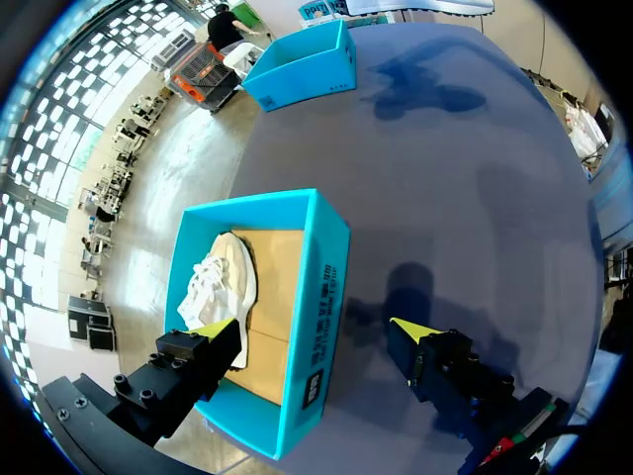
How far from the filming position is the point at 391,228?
331 millimetres

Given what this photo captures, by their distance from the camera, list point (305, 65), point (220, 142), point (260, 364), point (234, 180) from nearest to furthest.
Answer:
point (260, 364)
point (305, 65)
point (234, 180)
point (220, 142)

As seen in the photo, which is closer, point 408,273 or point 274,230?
point 408,273

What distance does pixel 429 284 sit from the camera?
28.3cm

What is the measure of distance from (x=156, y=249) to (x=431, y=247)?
3034 mm

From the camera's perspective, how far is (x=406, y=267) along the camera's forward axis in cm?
30.6

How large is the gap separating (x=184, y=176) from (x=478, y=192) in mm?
3059

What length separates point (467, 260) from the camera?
0.264 m

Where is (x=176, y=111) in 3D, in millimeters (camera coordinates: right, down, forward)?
(-3948, -3739, 4106)

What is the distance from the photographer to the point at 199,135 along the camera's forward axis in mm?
2600

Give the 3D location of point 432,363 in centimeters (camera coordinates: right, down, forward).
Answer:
(4.8, 5.0, 6.5)

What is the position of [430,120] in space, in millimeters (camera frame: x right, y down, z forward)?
(250, -264, 345)

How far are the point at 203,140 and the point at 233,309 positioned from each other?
3026 millimetres

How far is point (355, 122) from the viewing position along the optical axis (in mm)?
421

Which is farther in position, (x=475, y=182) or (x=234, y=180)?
(x=234, y=180)

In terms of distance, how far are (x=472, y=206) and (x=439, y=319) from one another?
195mm

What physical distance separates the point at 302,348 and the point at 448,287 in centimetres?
23.1

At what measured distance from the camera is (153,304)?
6.600 ft

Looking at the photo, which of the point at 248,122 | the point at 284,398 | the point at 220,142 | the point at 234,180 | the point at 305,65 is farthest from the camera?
the point at 220,142

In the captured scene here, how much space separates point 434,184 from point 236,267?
0.390 meters

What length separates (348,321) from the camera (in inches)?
12.59

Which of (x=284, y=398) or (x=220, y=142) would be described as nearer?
(x=284, y=398)

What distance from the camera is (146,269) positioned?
90.08 inches
